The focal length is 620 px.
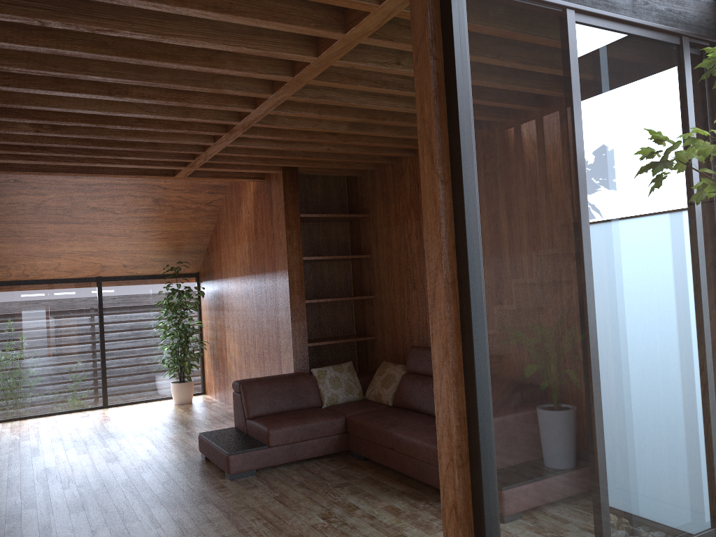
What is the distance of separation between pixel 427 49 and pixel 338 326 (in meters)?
4.18

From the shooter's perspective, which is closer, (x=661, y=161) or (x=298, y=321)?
(x=661, y=161)

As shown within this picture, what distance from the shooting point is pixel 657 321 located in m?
1.46

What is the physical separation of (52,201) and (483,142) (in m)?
5.41

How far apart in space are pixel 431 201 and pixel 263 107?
176cm

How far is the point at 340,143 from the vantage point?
449 cm

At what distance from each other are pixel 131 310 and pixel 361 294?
325cm

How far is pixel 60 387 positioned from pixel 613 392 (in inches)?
276

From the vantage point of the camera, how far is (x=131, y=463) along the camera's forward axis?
4.76 metres

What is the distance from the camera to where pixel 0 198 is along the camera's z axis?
19.2 feet

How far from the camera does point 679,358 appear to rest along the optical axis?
4.64 feet

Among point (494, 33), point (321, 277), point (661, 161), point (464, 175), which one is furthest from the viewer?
point (321, 277)

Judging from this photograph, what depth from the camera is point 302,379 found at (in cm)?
501

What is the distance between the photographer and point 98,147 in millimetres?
4164

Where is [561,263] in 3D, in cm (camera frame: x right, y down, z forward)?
(53, -2, 171)

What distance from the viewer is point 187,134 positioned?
417 cm

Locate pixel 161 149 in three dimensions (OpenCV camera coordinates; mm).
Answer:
(-1454, -863, 4355)

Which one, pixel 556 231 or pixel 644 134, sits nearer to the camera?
pixel 644 134

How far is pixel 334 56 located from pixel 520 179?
1.33m

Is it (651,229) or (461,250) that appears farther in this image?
(461,250)

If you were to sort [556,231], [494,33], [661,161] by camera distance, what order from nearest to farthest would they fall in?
1. [661,161]
2. [556,231]
3. [494,33]

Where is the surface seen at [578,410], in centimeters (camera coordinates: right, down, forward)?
(57, 38, 168)

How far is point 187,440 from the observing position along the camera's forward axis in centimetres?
544
